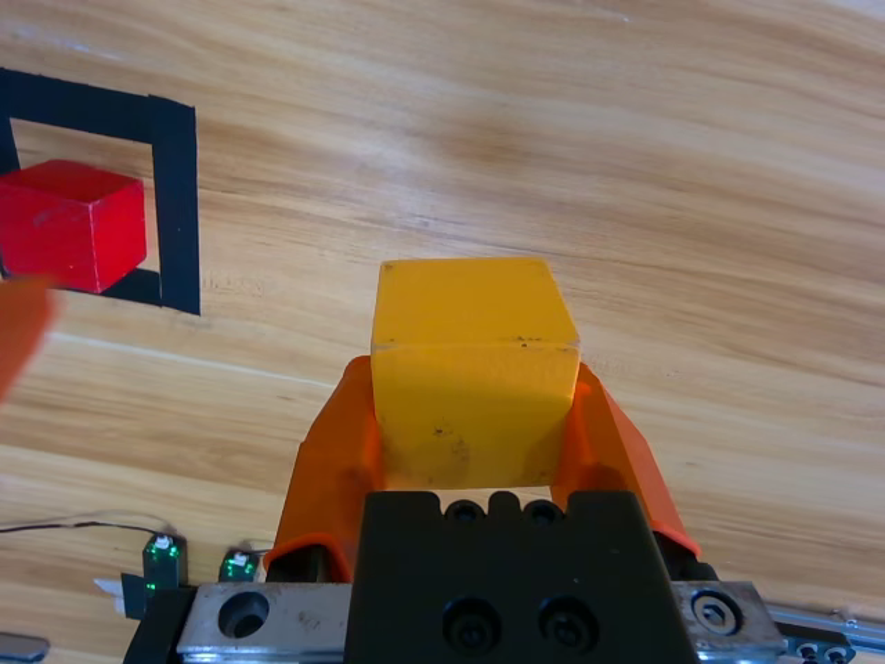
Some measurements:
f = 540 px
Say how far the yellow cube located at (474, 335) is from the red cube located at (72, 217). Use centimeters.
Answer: 19.2 centimeters
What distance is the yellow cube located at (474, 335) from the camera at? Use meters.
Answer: 0.112 meters
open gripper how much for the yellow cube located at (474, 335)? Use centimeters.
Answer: 4.3 centimeters
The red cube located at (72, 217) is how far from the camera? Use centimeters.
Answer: 21.5 centimeters
